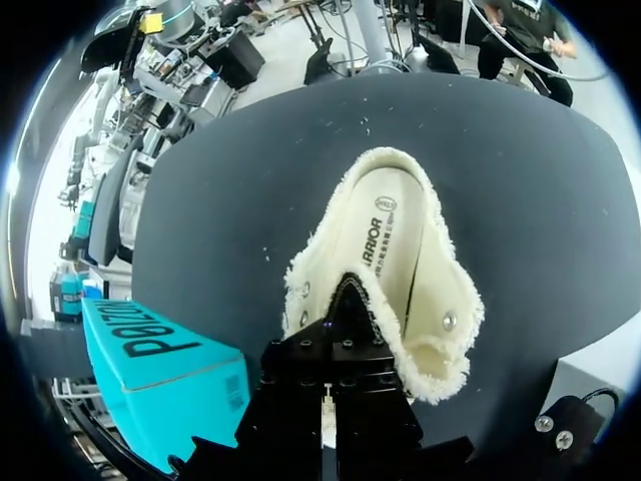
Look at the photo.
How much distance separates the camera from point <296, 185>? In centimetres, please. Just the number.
22.3
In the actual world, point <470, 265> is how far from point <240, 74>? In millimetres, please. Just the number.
2210
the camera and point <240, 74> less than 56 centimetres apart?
No.
